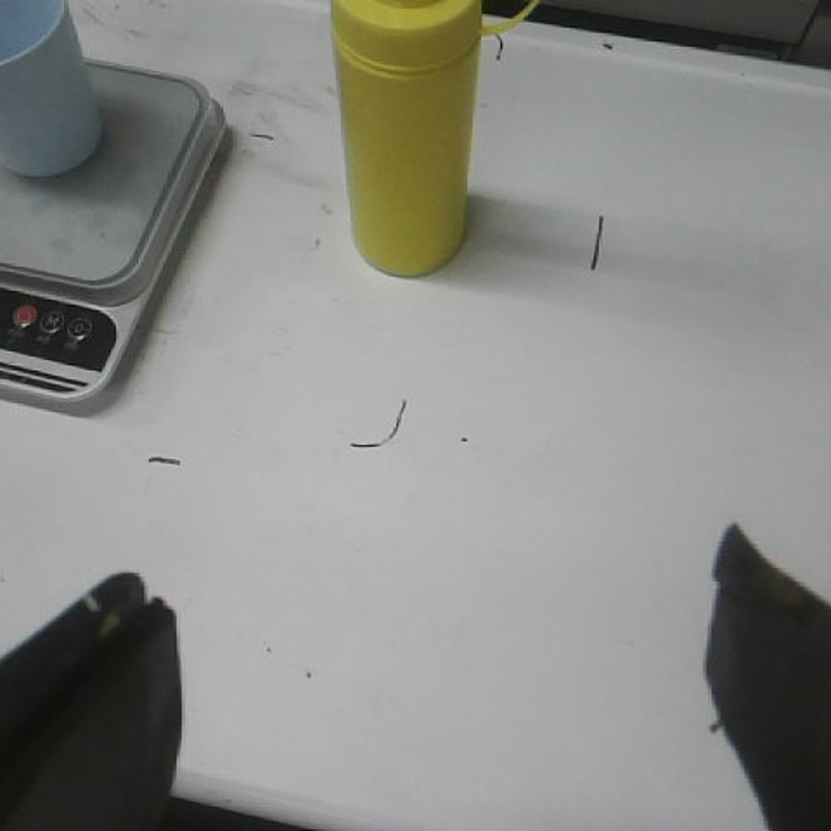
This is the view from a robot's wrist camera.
For the gripper to line up with the cup at (4, 64), what vertical move in the gripper's own frame is needed?
7.4 cm up
From the wrist cam's point of view, where is the bottle at (409, 52) relative to the gripper's aim, horizontally and vertically?
0.9 cm left, 7.9 cm up
teleop check: sideways distance from claw to the cup at (4, 64)?
18.3 cm left
The gripper needs to line up with the scale at (16, 284); what side-to-side move does that take?
21.1 cm left
How much does the wrist need to advance for the fingertips to be even with the bottle at (409, 52)?
25.7 cm
The scale at (16, 284) — depth?
43.7 cm
